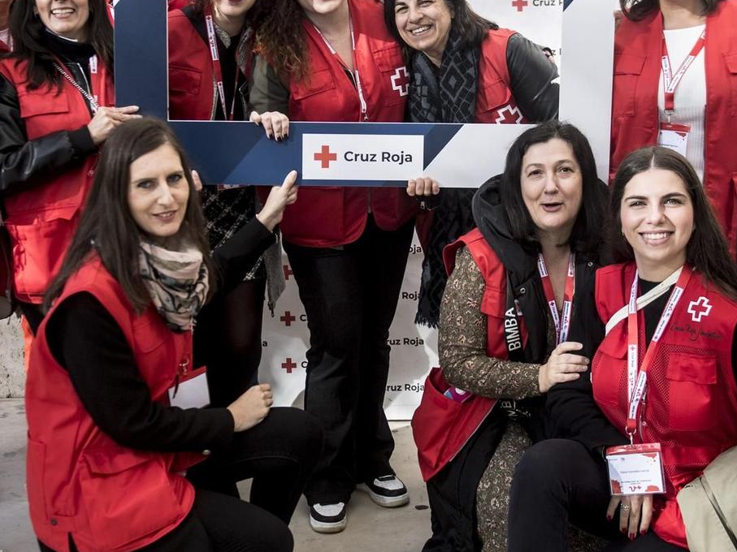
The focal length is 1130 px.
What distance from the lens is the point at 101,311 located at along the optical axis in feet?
8.24

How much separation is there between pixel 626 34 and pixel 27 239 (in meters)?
1.89

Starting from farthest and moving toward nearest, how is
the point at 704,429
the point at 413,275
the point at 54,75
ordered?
1. the point at 413,275
2. the point at 54,75
3. the point at 704,429

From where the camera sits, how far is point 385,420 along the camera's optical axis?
3.88 meters

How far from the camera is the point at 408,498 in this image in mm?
3690

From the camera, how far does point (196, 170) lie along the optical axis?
3168 mm

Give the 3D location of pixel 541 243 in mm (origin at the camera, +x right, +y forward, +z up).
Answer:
(449, 2947, 87)

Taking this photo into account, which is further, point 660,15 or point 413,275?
point 413,275

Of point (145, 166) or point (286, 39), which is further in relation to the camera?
point (286, 39)

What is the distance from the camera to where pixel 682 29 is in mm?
3437

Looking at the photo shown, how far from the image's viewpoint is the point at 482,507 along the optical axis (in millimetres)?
2896

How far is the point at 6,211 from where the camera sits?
10.2 ft

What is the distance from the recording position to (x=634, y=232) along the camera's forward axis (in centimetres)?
263

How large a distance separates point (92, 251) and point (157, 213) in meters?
0.17

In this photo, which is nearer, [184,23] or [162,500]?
[162,500]

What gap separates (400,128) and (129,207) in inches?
35.0

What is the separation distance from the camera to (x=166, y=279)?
103 inches

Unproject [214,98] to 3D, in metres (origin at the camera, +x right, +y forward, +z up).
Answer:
(-0.45, 3.28, 0.52)

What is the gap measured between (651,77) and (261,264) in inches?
51.9

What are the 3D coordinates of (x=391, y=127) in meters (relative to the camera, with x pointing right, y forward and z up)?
(0.06, 3.19, 0.42)

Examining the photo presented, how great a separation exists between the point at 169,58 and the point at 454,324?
1.15 metres

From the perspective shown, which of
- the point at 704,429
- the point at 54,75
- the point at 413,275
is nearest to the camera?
the point at 704,429

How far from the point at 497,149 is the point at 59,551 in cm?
157
